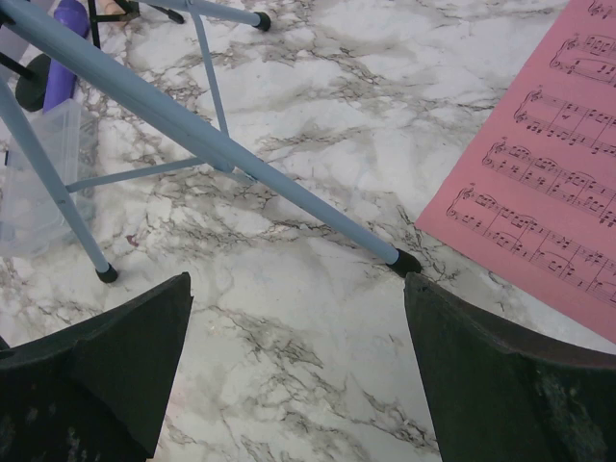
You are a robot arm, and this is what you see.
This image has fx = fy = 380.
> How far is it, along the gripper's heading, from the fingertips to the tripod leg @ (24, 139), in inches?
about 5.6 in
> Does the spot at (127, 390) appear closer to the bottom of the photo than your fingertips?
yes
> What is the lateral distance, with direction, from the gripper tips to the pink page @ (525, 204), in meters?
right by 0.175 m
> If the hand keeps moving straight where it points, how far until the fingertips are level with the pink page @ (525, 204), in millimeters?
about 126 mm
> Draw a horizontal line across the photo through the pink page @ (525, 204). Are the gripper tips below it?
yes
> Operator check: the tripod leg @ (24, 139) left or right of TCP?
left
